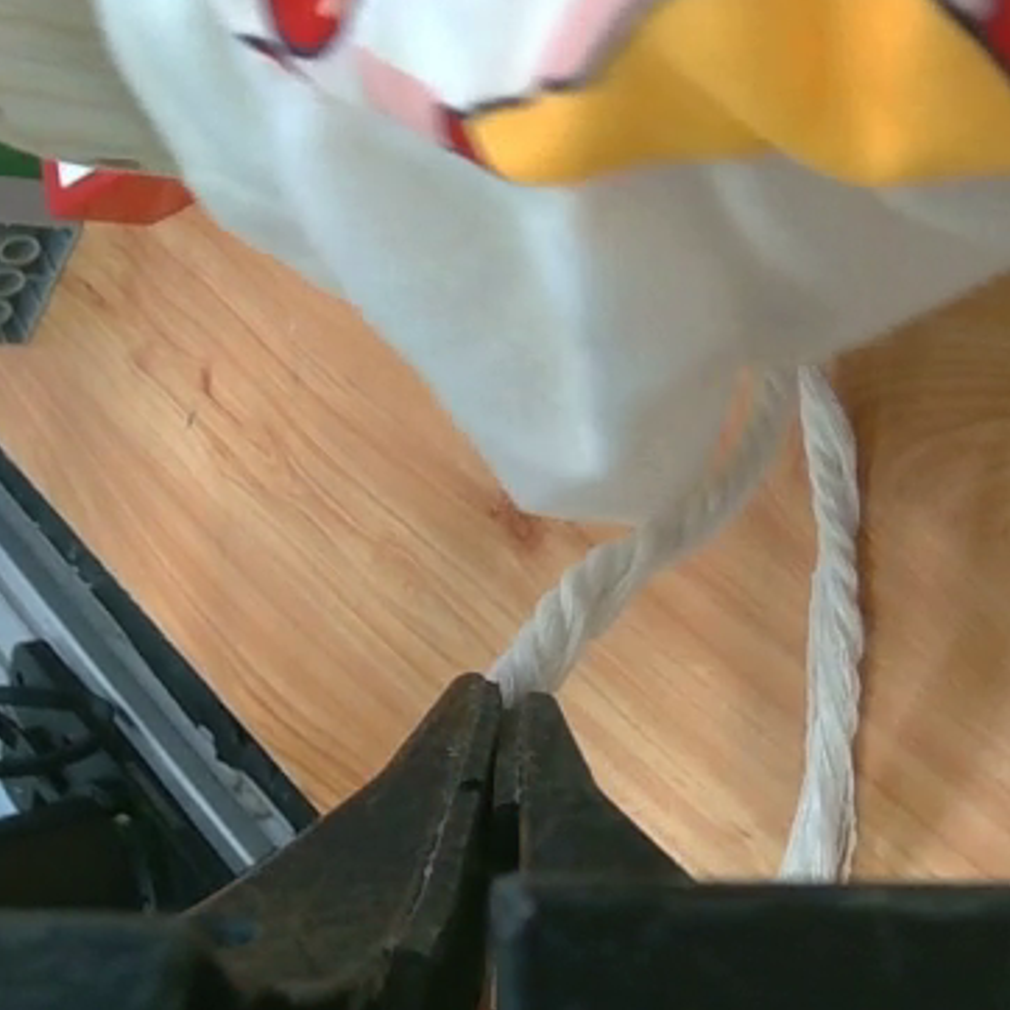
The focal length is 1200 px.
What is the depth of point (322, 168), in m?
0.09
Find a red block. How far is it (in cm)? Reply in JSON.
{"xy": [132, 202], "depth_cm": 33.4}
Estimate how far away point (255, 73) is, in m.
0.09
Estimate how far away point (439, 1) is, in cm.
7.9
